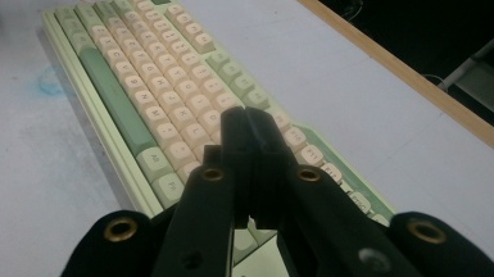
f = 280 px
A grasp on the dark green space bar requires a jaw opening of about 0.017m.
The distance from the camera to the dark green space bar is 0.196m.
Measured in 3D, the distance from the dark green space bar at (139, 140) to the keyboard at (157, 77) is 0.066m.
